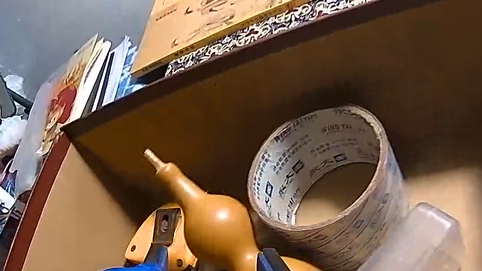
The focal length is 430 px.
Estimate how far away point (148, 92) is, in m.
0.27
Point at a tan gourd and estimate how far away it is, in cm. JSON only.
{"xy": [218, 226], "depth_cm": 22.9}
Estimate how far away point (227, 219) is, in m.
0.23
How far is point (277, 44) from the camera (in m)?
0.23
